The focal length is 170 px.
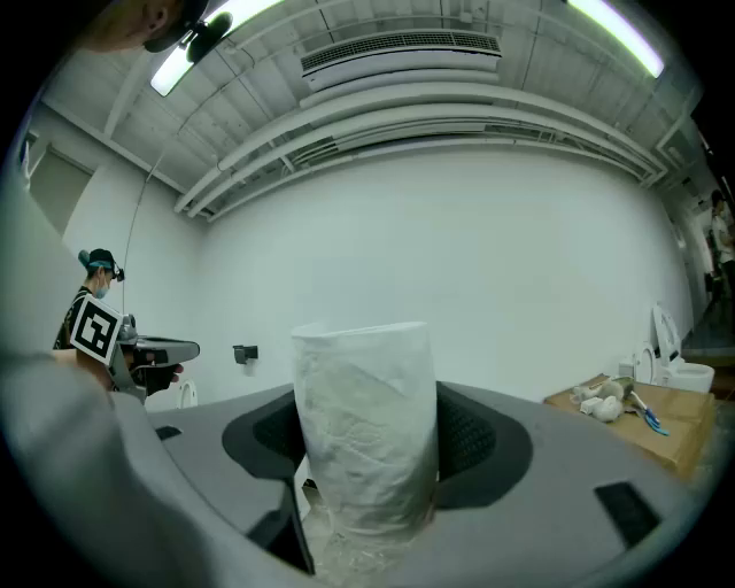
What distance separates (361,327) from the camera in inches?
40.09

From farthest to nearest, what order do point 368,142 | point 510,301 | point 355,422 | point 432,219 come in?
point 368,142 → point 432,219 → point 510,301 → point 355,422

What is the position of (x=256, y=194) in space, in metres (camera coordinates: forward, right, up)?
(1.452, -1.147, 1.012)

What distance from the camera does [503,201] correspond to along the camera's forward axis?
3.059 ft

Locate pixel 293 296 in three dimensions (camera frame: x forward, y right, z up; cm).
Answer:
(117.8, -53.8, -2.4)

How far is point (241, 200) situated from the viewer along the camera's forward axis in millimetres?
1477

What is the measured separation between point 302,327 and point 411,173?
1.37 metres

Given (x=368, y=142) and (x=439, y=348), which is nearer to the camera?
(x=439, y=348)

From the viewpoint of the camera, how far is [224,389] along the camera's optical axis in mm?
1222

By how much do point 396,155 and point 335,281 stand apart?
1.15 metres

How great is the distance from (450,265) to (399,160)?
0.97 m

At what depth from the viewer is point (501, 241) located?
899 mm

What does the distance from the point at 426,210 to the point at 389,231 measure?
11.23 inches

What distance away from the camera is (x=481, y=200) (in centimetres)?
97.2

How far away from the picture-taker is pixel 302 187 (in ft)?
4.49

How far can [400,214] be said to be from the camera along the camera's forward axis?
1090mm

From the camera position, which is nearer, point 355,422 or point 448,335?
point 355,422

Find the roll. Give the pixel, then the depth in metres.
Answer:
[364, 431], 0.063 metres
